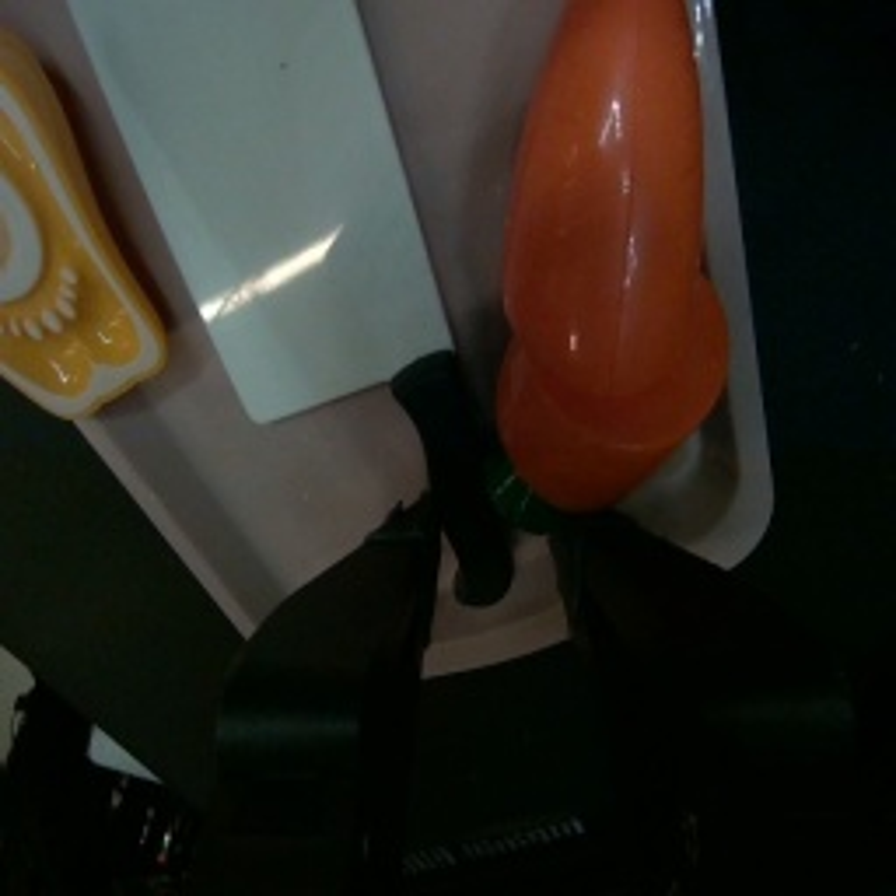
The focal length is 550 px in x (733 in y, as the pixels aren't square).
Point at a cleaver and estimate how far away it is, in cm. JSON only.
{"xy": [260, 141], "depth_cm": 10.1}
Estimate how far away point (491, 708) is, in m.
0.19
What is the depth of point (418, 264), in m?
0.11
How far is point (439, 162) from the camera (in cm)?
10.6
